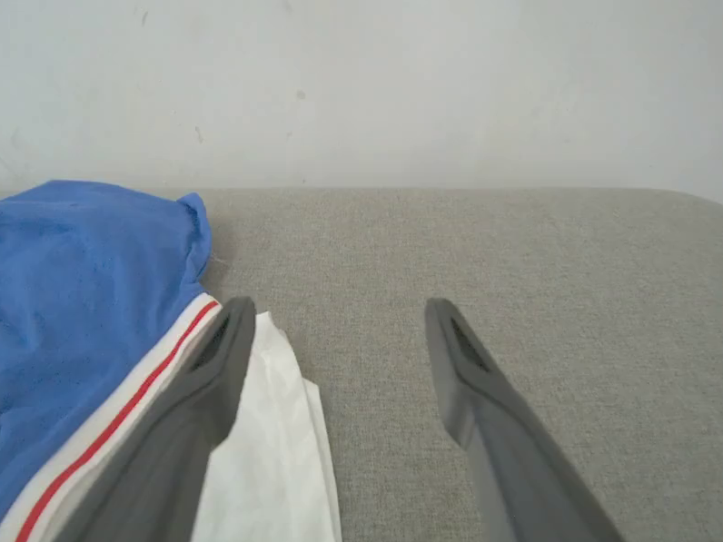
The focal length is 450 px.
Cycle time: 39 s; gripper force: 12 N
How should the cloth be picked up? Pinch a fold and lift gently.
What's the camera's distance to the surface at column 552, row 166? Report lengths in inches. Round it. About 22 in from the camera.
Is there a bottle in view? No, there isn't.
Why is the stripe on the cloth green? The stripe on the cloth is actually red, not green.
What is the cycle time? The cycle time is 39 s.
